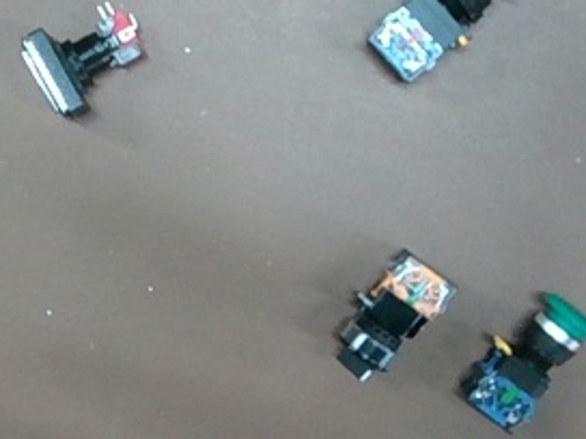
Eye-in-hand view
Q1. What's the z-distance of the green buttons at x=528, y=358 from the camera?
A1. Looks like 0.498 m.

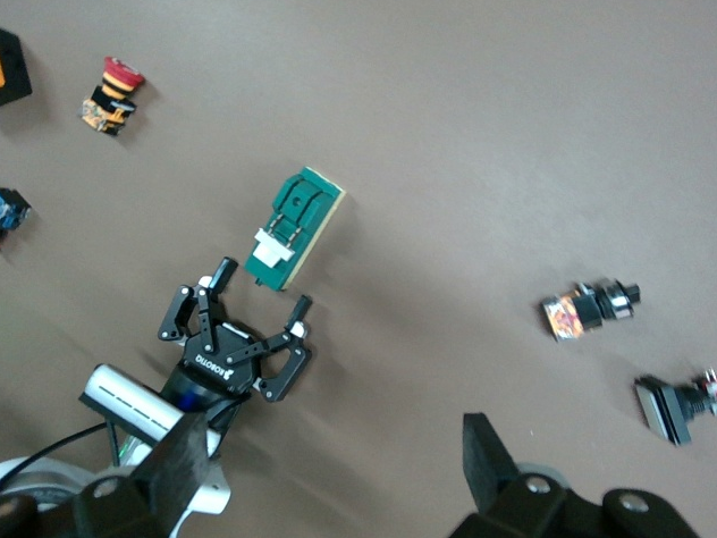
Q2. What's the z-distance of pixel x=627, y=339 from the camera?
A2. Looks like 0.388 m.

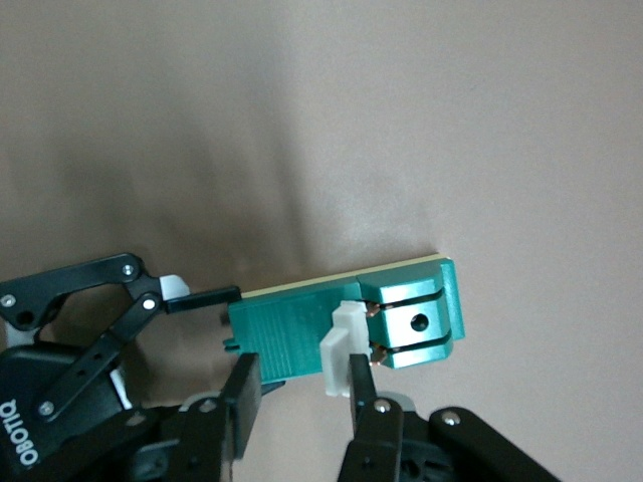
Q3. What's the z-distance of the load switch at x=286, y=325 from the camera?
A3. Looks like 0.195 m.

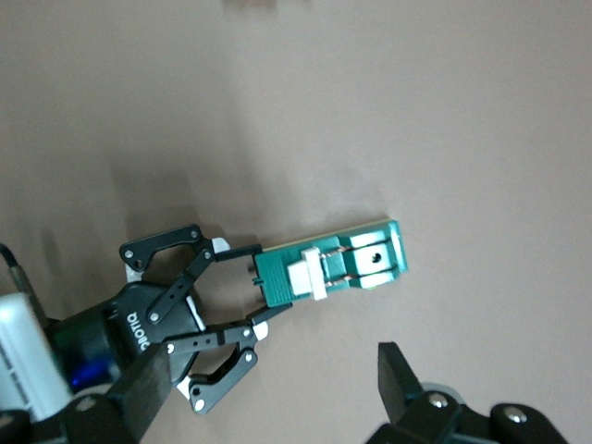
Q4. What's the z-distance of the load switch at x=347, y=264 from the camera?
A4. Looks like 0.280 m.

